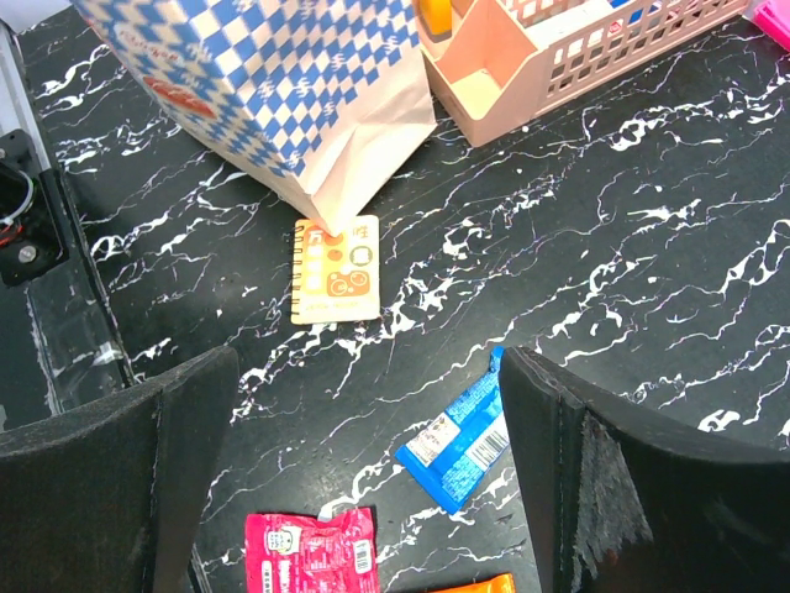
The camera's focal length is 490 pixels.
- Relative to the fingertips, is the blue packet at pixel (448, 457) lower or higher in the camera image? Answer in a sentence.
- The blue packet at pixel (448, 457) is lower in the camera image.
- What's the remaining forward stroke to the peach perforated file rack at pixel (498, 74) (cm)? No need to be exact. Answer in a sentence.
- Along where the gripper points, the separation between its tips and the peach perforated file rack at pixel (498, 74) is 40 cm.
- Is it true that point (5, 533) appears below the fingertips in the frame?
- Yes.
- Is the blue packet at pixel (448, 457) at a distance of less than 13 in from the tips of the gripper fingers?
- Yes.
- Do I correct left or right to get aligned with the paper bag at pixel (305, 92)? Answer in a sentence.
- Relative to the gripper, the paper bag at pixel (305, 92) is on the left.
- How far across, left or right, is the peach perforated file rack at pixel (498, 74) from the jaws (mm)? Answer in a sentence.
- Measured sideways from the fingers, the position of the peach perforated file rack at pixel (498, 74) is 118 mm to the right.
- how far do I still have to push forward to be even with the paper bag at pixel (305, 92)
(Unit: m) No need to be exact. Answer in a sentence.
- Along the gripper's pointing direction, the paper bag at pixel (305, 92) lies ahead of the fingertips by 0.23 m.
